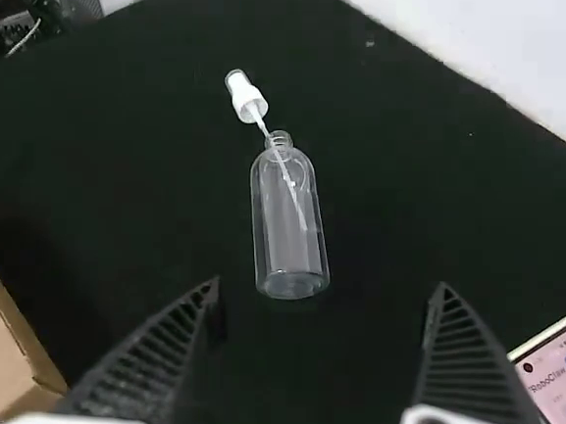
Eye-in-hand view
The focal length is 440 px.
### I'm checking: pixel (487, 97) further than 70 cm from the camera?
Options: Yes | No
No

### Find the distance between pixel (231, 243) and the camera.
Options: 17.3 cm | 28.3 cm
28.3 cm

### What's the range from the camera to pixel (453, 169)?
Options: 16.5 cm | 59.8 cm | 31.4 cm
31.4 cm

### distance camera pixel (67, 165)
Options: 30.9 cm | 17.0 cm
30.9 cm

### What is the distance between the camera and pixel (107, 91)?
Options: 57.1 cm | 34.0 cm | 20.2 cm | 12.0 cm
34.0 cm

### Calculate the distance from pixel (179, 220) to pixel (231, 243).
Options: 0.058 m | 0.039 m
0.039 m

